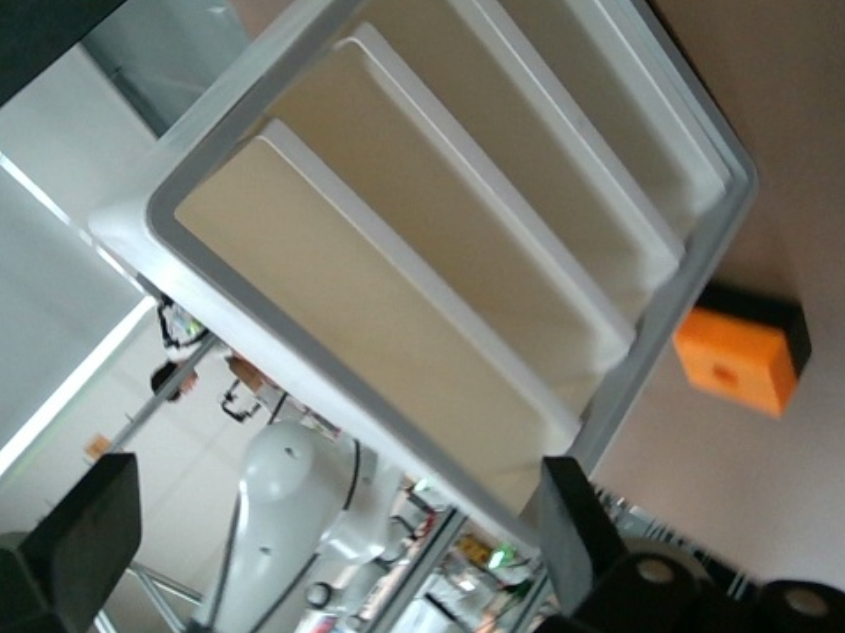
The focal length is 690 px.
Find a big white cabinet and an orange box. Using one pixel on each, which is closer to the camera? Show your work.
Big white cabinet: pixel (344, 69), depth: about 32.9 cm
Orange box: pixel (734, 365), depth: about 54.8 cm
Depths: 32.9 < 54.8
Closer to the camera: big white cabinet
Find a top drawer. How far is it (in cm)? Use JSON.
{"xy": [378, 323], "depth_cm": 33.7}
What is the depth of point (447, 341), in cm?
35.9
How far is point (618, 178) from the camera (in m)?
0.41
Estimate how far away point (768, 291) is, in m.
0.55
